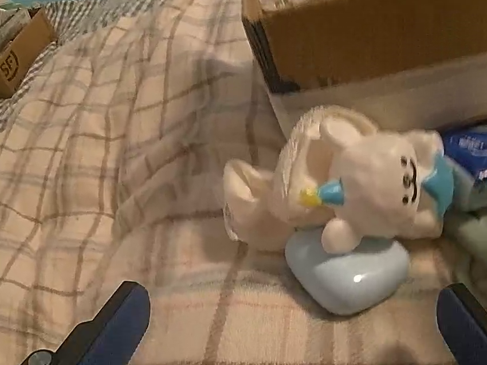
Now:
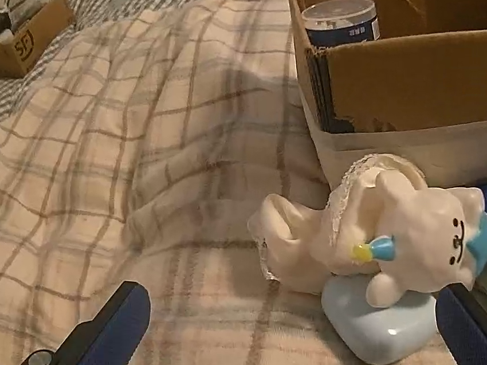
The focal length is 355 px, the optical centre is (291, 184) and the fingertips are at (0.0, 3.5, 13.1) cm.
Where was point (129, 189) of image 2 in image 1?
[116, 185]
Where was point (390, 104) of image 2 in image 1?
[333, 59]
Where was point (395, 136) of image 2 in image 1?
[343, 90]
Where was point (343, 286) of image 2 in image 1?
[303, 238]
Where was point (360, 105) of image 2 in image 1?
[303, 63]
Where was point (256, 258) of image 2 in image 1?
[223, 223]
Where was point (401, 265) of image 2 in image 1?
[354, 209]
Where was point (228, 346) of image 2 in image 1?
[197, 306]
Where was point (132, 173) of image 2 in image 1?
[117, 170]
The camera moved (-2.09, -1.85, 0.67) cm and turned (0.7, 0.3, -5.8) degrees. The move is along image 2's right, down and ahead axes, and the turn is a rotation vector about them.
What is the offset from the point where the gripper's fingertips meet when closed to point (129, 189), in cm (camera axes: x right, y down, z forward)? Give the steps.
In image 1: (116, 185)
Lens distortion: too large to triangulate
Estimated depth ≈ 32.4 cm
Right of the camera ≈ -16.1 cm
Down from the camera ≈ 0.5 cm
Offset = (right, down, depth) - fingertips = (-16.1, 0.5, 32.4) - (0.0, 3.5, 13.1) = (-16.1, -3.0, 19.3) cm
Between the fingers? no
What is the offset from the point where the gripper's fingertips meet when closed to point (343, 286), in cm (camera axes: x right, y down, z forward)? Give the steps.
In image 1: (303, 238)
Lens distortion: small
With the camera's turn undone = (303, 238) rotated by (-0.7, -0.3, 5.8) degrees = (295, 243)
Parallax in x = 295 - 343 = -48 px
Pixels from centre = 295 - 291 = 4 px
Depth = (focal length × move right - pixels from centre × move ahead) / parallax = (355 × (-2.09) - 4 × 0.67) / (-48) = (-741.95 - 2.68) / (-48) = -744.63 / (-48) = 15.5 cm
Right of the camera = (x - centre x) × depth / focal length = (343 - 291) × 15.5 / 355 = 2.3 cm
Down from the camera = (y - centre y) × depth / focal length = (286 - 184) × 15.5 / 355 = 4.5 cm
Offset = (right, down, depth) - fingertips = (2.3, 4.5, 15.5) - (0.0, 3.5, 13.1) = (2.3, 1.0, 2.4) cm
Between the fingers? no
